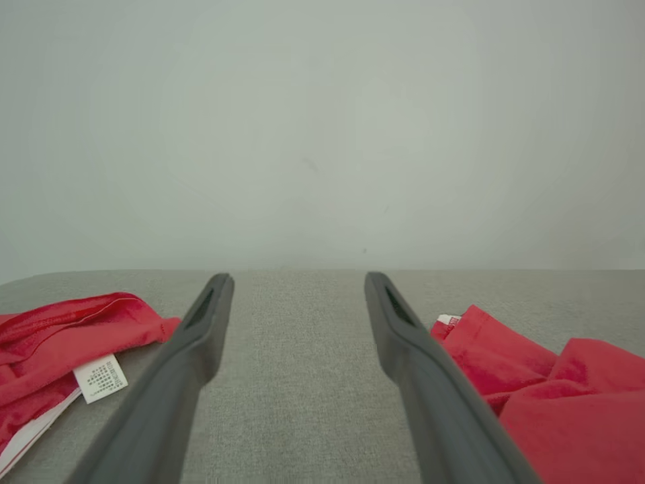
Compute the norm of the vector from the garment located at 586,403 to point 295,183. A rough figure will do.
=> ~51 cm
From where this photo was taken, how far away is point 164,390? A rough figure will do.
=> ~6 cm
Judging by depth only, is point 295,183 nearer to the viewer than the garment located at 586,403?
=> No
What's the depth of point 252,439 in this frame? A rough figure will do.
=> ~19 cm
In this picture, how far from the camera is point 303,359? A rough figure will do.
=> ~26 cm
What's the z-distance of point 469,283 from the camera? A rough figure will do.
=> ~42 cm
